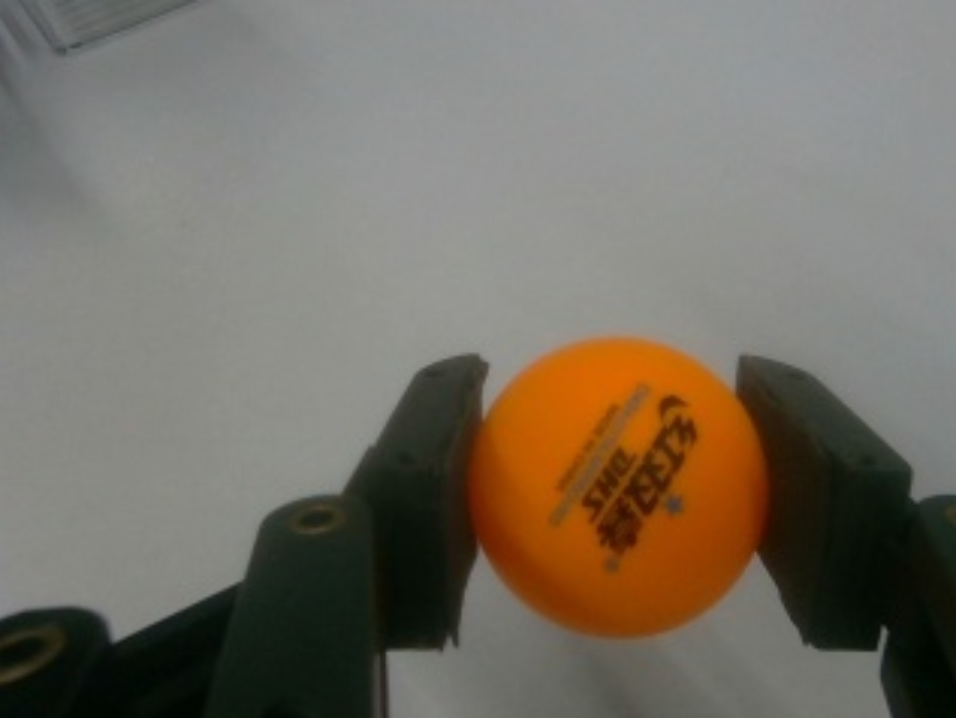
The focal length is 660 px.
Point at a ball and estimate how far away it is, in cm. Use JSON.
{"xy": [616, 469], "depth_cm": 7.6}
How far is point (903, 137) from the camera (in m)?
0.23
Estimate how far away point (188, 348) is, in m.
0.20
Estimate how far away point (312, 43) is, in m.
0.28
